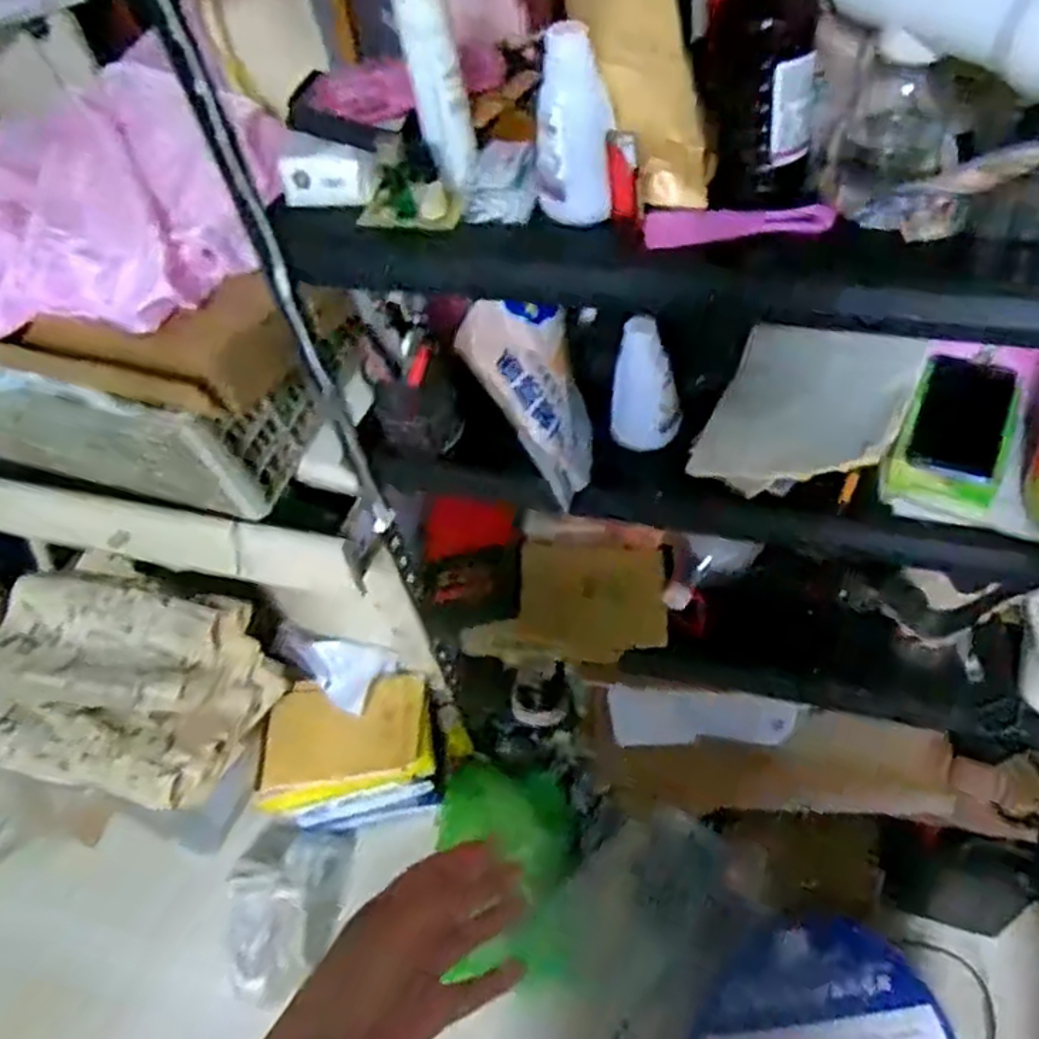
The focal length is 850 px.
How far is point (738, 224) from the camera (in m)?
0.64
